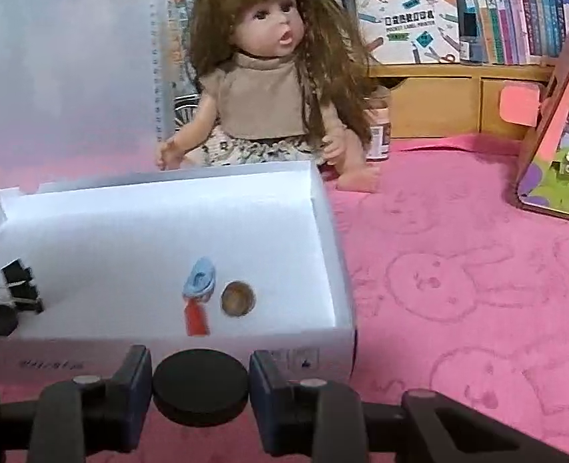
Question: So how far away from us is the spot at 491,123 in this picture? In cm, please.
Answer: The depth is 53 cm.

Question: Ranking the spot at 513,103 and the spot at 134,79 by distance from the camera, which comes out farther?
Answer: The spot at 134,79 sits farther back.

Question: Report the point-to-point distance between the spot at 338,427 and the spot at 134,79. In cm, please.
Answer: Somewhere around 46 cm.

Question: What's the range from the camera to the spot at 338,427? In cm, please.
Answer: The depth is 8 cm.

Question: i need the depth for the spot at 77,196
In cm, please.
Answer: 41 cm, roughly.

